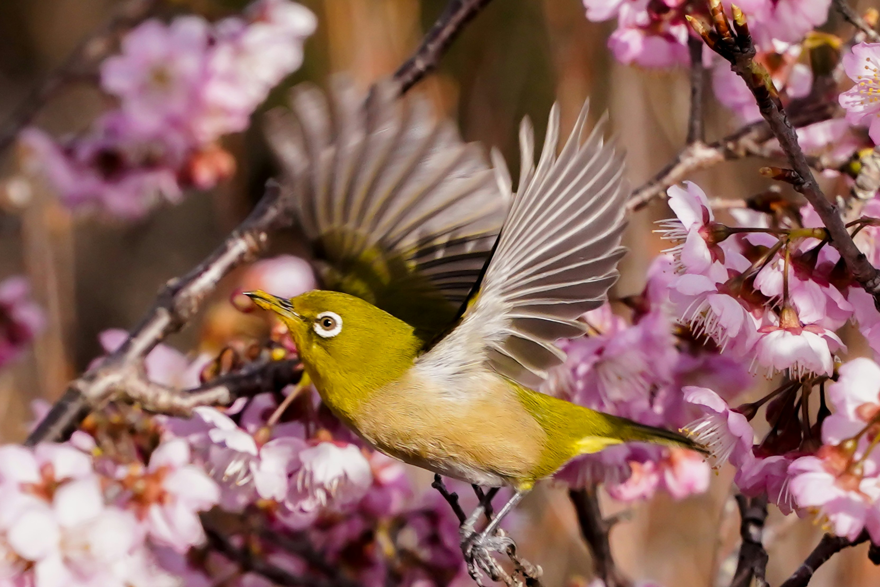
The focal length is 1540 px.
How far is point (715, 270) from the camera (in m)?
0.27
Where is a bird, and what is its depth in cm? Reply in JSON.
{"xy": [450, 288], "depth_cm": 34.8}
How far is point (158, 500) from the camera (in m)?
0.29
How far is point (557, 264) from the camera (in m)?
0.30
